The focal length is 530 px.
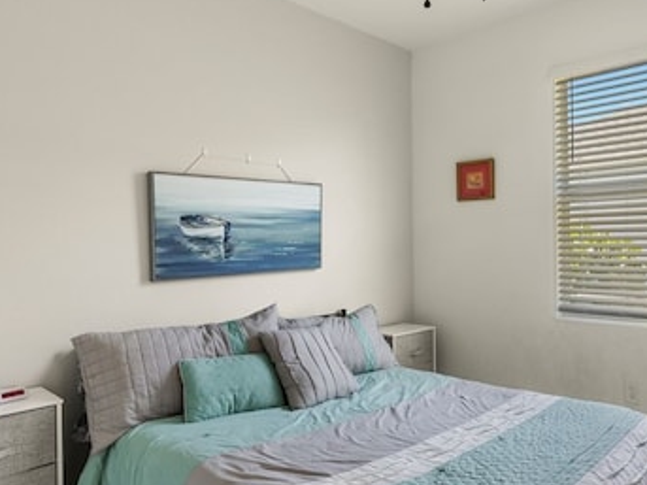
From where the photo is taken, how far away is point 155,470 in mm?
1971

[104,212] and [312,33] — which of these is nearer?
[104,212]

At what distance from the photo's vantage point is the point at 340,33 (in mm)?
3622

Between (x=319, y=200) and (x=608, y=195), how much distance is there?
176 centimetres

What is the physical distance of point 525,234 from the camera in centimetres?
331

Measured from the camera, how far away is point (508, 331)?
340 centimetres

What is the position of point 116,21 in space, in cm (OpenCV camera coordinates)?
(-96, -104, 273)

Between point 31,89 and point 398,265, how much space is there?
2459 millimetres

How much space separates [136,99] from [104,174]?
41 centimetres

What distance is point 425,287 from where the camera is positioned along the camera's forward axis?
3963 millimetres

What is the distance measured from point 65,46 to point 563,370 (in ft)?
10.3

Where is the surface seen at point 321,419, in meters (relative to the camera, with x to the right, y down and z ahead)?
(0.01, 0.74, 2.24)

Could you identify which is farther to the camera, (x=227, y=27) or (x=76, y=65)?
(x=227, y=27)

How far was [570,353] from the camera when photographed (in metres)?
3.06

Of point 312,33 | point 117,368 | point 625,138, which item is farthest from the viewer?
point 312,33

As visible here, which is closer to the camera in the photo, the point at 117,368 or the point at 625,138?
the point at 117,368

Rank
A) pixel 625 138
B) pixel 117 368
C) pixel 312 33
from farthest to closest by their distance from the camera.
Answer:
1. pixel 312 33
2. pixel 625 138
3. pixel 117 368

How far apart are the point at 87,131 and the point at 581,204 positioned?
2.68m

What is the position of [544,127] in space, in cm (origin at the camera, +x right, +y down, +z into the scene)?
(140, -73, 321)

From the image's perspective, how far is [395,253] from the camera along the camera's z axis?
3941mm

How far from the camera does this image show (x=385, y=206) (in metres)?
3.89

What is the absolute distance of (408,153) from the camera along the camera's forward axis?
13.3 feet

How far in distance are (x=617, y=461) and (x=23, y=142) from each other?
2633 mm
